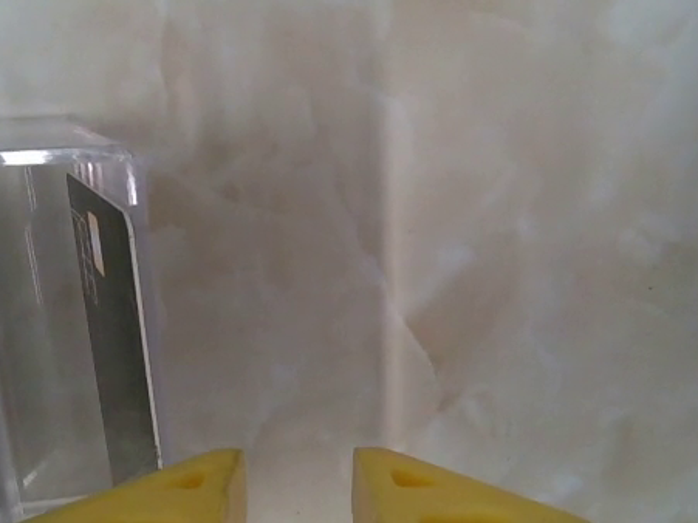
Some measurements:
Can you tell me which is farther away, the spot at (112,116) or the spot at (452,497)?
The spot at (112,116).
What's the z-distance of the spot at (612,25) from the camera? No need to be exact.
16 centimeters.
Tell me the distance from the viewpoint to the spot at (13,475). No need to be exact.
16 centimeters.
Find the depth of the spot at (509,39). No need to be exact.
15 centimeters.
